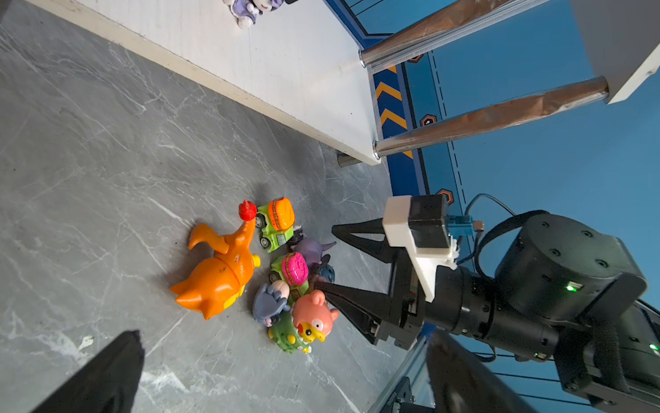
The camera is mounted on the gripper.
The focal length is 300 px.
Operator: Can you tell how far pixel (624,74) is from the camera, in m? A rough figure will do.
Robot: It's roughly 0.33 meters from the lens.
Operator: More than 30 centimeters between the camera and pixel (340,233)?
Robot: Yep
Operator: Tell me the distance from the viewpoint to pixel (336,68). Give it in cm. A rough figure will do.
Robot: Somewhere near 40 centimeters.
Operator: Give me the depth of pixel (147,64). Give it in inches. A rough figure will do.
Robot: Pixel (147,64) sits about 8 inches away.
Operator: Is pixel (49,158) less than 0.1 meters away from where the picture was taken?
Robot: Nope
